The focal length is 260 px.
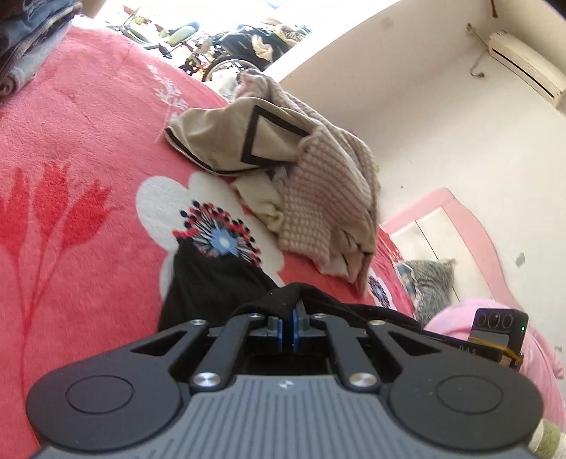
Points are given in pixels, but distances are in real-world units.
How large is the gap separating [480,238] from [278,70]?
5.449 feet

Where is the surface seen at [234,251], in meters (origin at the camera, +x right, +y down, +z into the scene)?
(-0.059, 0.012, 0.310)

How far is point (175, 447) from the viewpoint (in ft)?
0.120

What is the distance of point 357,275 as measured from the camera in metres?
0.551

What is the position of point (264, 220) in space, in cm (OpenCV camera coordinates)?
(-3.1, -3.2, 41.2)

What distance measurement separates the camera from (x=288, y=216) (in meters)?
0.419

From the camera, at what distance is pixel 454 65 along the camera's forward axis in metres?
1.531

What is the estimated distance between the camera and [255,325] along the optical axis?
10.2 cm

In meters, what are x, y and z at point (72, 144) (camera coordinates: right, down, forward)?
(-0.207, -0.095, 0.182)

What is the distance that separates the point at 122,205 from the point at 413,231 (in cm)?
158.7

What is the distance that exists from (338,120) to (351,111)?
5.05 inches

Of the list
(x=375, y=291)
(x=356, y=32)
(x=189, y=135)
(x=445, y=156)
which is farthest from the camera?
(x=445, y=156)

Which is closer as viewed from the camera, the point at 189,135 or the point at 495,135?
the point at 189,135

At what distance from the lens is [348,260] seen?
52.1cm

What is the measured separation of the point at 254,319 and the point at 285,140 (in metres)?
0.366

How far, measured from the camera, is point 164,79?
0.395 metres

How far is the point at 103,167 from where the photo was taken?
20.7 centimetres

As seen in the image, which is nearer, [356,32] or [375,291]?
[375,291]

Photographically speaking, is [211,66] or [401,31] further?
[211,66]

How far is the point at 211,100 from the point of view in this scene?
504 millimetres

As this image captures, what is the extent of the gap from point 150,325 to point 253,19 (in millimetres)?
2348

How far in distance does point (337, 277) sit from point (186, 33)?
2.115m

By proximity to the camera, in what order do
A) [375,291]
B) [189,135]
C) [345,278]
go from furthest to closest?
[375,291], [345,278], [189,135]
